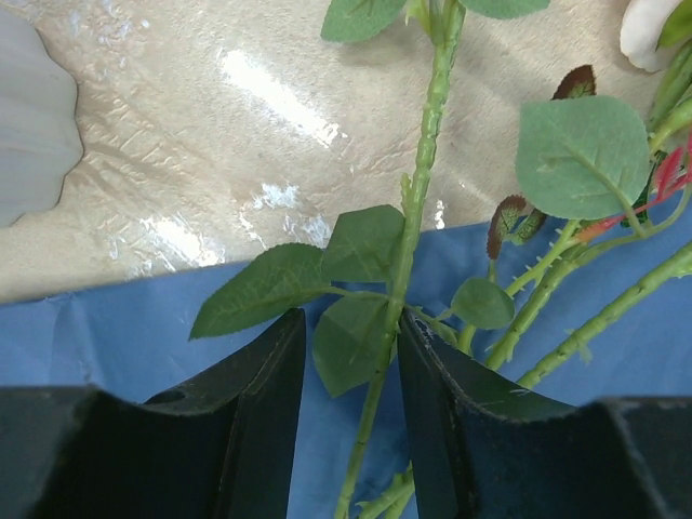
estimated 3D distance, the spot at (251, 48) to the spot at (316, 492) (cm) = 17.3
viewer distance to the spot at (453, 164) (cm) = 15.2
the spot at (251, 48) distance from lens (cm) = 15.2
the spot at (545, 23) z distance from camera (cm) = 14.3
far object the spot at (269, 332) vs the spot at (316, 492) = spot at (316, 492)
